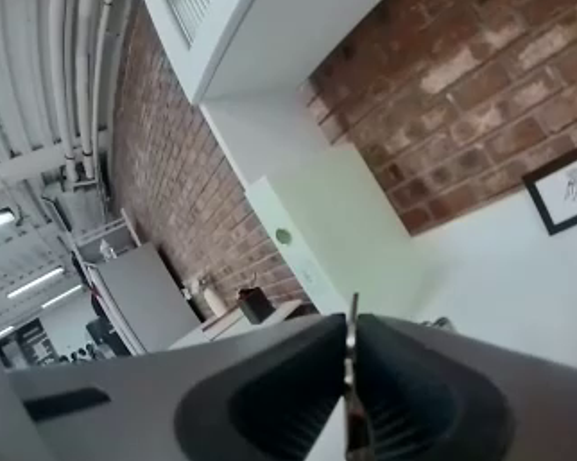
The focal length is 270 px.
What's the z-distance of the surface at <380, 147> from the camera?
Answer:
56.9 centimetres
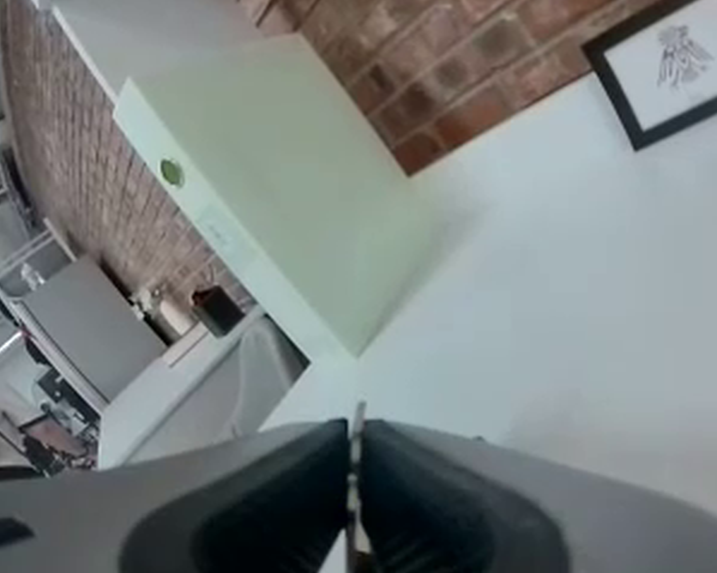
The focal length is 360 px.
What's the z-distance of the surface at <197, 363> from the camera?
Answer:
93.8 centimetres
